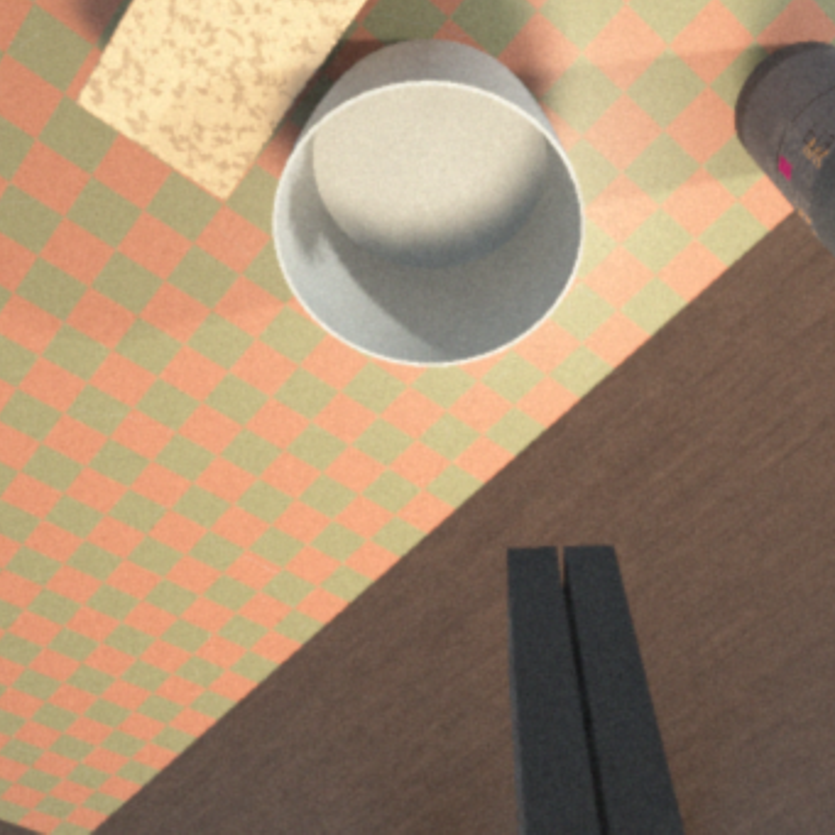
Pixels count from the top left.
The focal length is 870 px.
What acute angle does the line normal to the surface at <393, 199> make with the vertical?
about 0 degrees
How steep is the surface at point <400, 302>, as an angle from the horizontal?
about 85 degrees
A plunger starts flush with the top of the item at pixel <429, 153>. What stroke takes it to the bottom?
about 8 centimeters
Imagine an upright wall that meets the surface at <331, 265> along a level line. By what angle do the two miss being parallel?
about 4 degrees
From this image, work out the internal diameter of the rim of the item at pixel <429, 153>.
about 12 centimeters
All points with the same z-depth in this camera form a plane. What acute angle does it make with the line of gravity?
about 53 degrees
